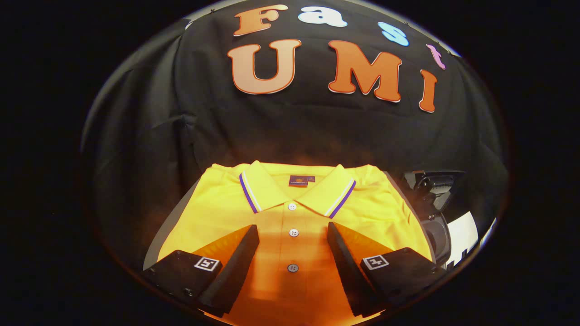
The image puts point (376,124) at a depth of 61.0 cm.
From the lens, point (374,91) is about 50.8 cm away.
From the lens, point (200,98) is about 53.3 cm away.
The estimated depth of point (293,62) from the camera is 45.8 cm.
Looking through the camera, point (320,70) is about 47.8 cm away.
